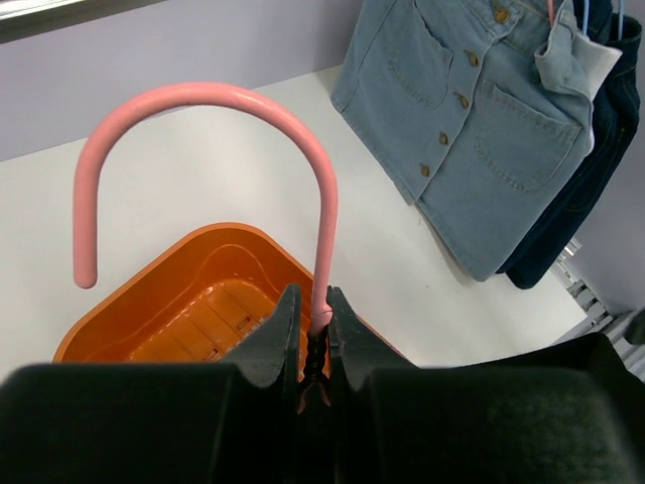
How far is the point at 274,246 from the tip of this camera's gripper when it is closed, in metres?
0.327

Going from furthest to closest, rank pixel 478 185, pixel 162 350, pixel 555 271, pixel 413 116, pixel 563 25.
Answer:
pixel 555 271 > pixel 413 116 > pixel 478 185 > pixel 162 350 > pixel 563 25

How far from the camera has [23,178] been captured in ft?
2.059

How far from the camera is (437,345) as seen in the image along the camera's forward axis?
630 mm

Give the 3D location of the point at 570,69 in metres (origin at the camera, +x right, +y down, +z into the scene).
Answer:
(0.265, -0.189, 0.417)

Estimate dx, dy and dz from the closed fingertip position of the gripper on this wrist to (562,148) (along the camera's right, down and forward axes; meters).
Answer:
(0.285, -0.134, 0.311)

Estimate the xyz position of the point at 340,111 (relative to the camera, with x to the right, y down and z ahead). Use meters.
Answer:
(0.033, -0.277, 0.810)

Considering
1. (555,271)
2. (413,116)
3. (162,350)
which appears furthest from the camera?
(555,271)

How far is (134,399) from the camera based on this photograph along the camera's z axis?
0.032 meters

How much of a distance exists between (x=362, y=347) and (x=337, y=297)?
44 mm

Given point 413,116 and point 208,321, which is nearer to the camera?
point 208,321

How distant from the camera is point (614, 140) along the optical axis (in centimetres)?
47.4

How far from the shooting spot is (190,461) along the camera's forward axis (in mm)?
37

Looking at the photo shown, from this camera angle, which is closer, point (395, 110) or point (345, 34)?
point (395, 110)

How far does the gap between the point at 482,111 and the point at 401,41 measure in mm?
175

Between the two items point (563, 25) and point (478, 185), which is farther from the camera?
point (478, 185)

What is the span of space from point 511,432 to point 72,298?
2.153 feet

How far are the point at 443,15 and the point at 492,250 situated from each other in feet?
1.120

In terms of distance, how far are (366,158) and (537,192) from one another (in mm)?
341

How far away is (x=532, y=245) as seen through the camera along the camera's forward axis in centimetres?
61.9

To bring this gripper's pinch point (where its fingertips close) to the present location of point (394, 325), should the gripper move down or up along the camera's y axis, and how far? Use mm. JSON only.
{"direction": "down", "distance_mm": 109}

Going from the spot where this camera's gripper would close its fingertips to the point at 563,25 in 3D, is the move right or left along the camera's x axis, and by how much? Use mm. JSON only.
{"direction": "right", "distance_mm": 250}

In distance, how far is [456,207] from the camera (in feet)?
2.142

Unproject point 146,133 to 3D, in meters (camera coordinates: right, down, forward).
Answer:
(-0.321, -0.203, 0.706)

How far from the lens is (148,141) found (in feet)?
2.295

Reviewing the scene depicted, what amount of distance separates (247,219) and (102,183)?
0.248 metres

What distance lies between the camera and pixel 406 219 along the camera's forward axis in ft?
2.381
